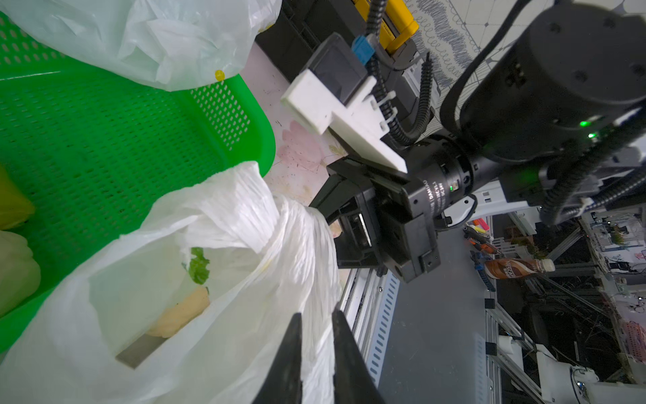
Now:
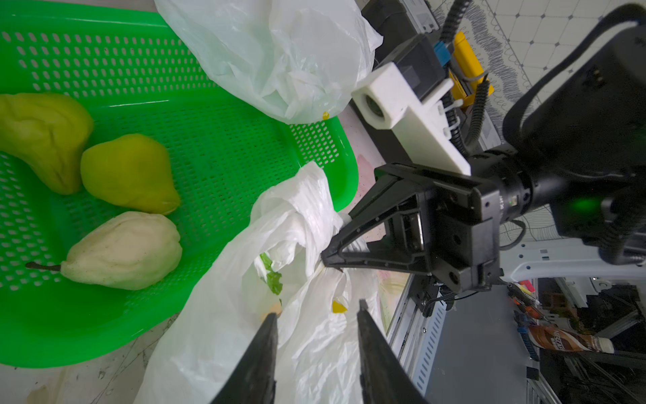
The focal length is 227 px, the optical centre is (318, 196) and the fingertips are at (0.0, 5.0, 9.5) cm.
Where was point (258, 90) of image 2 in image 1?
[114, 50]
